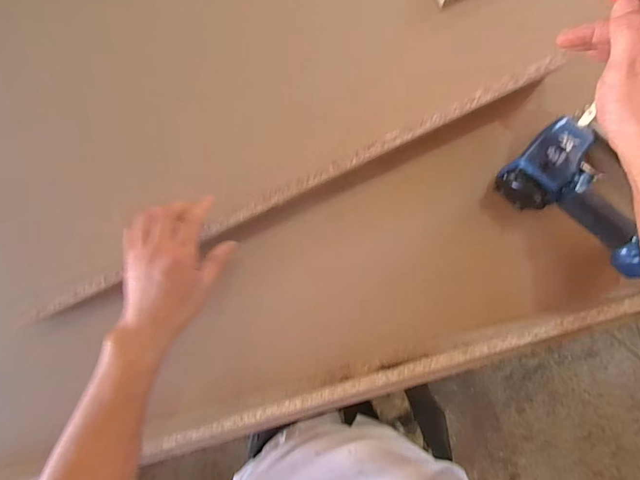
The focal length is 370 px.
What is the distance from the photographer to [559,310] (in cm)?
48.8

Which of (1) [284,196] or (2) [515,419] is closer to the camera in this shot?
(1) [284,196]

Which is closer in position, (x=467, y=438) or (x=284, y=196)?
(x=284, y=196)

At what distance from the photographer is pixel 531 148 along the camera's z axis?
426 millimetres

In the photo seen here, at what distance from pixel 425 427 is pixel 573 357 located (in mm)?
1073

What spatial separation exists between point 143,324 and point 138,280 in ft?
0.154

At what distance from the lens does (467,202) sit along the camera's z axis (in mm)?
493

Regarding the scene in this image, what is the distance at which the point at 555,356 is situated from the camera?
1417 mm

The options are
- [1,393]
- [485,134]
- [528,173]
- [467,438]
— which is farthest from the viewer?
[467,438]

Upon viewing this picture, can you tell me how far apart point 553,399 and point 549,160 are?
1366 mm

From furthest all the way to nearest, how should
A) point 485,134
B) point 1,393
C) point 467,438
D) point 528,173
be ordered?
point 467,438 → point 1,393 → point 485,134 → point 528,173

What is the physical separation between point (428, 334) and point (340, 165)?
0.830ft

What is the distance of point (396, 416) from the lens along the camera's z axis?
23.03 inches

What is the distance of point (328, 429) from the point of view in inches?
19.48

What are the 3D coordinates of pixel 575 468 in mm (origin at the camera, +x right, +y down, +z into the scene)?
(955, 858, 1419)

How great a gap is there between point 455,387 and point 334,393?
1.101m

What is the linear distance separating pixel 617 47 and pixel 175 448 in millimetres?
631

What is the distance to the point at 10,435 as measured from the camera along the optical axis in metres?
1.096

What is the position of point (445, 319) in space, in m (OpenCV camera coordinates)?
(0.165, 0.105, 0.495)

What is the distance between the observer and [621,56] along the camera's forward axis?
32.1 cm

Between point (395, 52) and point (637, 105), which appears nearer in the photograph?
point (637, 105)

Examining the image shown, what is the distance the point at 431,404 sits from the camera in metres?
0.684

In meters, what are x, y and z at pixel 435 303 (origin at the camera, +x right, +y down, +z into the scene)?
(0.154, 0.085, 0.499)
